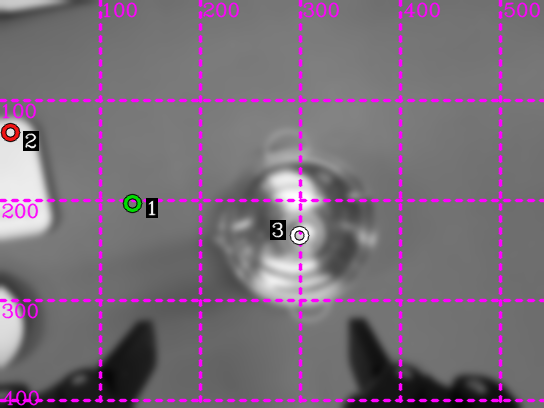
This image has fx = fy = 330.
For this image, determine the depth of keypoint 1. 62.2 centimetres
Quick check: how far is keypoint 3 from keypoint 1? 34.7 centimetres
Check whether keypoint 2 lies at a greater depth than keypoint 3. yes
